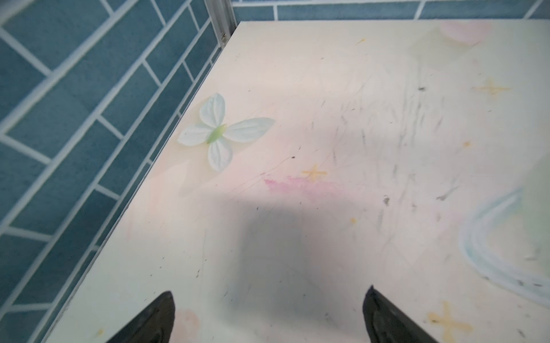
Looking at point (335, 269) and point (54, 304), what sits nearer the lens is point (335, 269).
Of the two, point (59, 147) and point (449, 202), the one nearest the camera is point (449, 202).
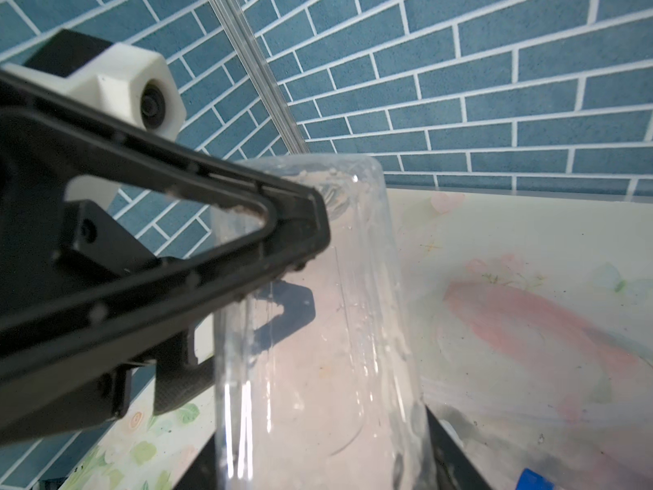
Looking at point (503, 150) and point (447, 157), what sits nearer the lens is point (503, 150).
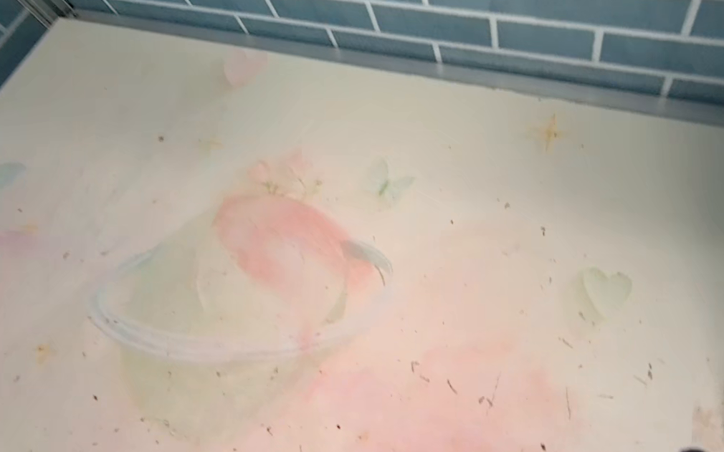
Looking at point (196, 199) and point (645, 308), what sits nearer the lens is point (645, 308).
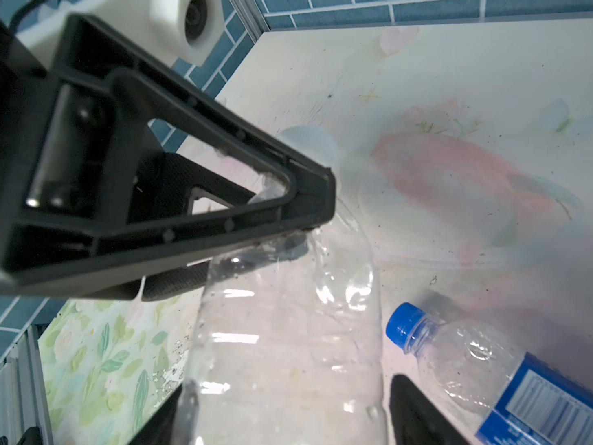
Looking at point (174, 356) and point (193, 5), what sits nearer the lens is point (193, 5).
